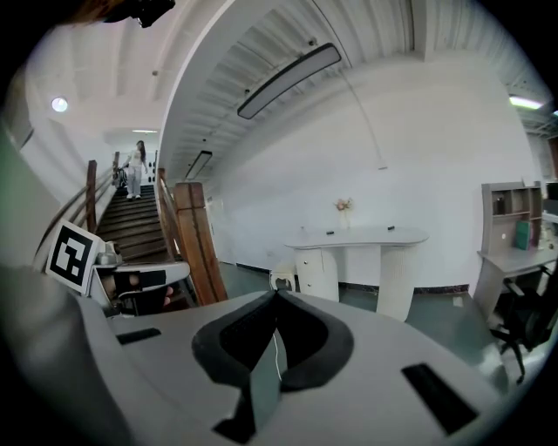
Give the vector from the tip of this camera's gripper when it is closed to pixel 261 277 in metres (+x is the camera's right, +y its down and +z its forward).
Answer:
(-0.302, 0.880, 2.115)

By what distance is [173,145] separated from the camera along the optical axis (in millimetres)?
1659

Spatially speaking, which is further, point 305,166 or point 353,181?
point 305,166

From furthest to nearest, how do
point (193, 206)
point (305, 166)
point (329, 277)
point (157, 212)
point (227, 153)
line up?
point (227, 153), point (157, 212), point (305, 166), point (329, 277), point (193, 206)

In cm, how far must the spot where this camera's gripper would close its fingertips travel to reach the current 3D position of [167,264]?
13.8

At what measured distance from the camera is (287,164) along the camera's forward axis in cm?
162.6

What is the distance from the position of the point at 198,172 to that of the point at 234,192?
932 mm

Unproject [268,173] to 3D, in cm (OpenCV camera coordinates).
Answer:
(-14.2, -74.8, 185.2)

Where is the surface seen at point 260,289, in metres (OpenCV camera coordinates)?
(-0.273, 0.967, 1.833)

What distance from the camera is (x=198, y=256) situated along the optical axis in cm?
64.2

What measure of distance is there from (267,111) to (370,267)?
2444 mm

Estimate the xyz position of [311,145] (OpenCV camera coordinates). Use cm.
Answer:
(38.3, -91.5, 137.0)

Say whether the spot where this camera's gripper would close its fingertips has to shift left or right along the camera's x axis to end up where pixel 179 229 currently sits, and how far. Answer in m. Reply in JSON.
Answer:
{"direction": "left", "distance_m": 0.534}

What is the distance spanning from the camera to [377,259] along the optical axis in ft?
3.69

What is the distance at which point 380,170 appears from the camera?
0.99 metres

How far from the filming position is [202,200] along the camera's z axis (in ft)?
2.25

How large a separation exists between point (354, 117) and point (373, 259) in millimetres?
1464

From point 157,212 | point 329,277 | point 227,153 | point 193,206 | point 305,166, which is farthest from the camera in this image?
point 227,153

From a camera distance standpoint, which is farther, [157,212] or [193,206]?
[157,212]

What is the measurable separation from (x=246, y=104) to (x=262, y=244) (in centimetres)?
195.3

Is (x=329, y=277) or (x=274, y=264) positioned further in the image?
(x=274, y=264)

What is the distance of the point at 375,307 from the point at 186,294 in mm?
1794

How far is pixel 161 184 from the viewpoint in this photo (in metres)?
1.71

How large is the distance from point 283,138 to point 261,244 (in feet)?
5.49

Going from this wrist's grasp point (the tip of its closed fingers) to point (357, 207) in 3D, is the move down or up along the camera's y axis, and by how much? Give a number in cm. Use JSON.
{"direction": "up", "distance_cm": 22.3}

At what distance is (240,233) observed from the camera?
261.7cm

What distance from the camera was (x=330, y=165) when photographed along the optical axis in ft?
4.21
